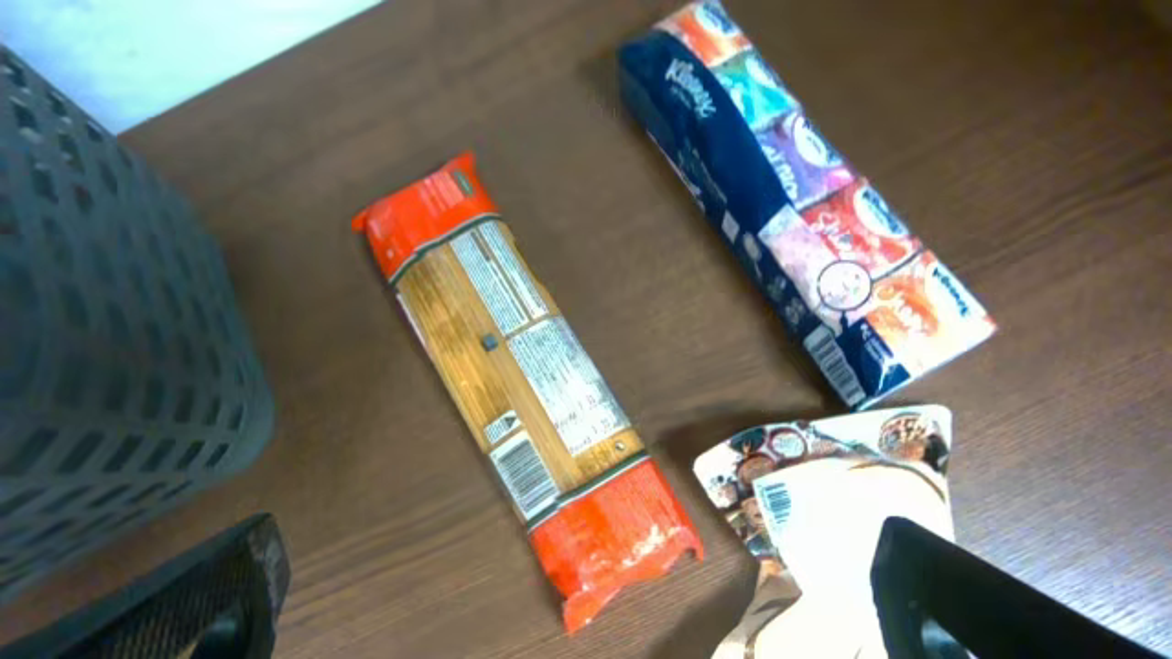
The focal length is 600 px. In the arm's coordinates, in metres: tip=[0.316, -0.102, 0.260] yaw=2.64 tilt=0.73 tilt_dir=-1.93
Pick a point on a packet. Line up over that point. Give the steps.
Packet: at (599, 511)
Going straight down, the gripper lands at: (637, 521)
Offset right in the image ≈ -0.020 m
Offset up in the image ≈ 0.005 m
Image right, in the arm's axes = (cos(yaw), sin(yaw)) = (cos(2.64), sin(2.64)) = (-0.877, 0.481)
Image up, in the arm's axes = (-sin(yaw), cos(yaw)) = (-0.481, -0.877)
Move = offset right · image right + offset up · image up = -0.020 · (-0.877, 0.481) + 0.005 · (-0.481, -0.877) = (0.015, -0.014) m
Target = tip + move = (0.316, -0.102) + (0.015, -0.014) = (0.331, -0.116) m
Distance to move = √(0.015² + (-0.014)²) = 0.021 m
Lined up before moving (within 0.02 m)? 0.021 ≥ 0.02, so no
